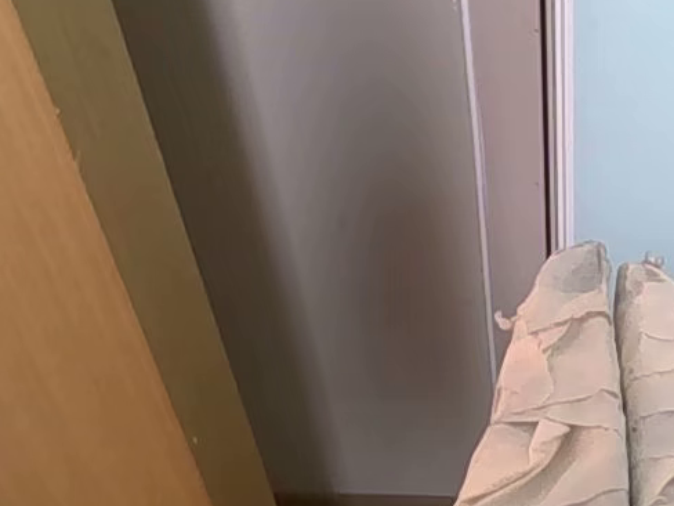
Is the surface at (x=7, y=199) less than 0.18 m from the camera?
no

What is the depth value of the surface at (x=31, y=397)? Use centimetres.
approx. 43 cm

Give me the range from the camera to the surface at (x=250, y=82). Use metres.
approx. 0.64 m

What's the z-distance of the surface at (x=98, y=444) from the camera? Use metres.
approx. 0.44 m

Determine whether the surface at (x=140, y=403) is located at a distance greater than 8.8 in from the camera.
yes

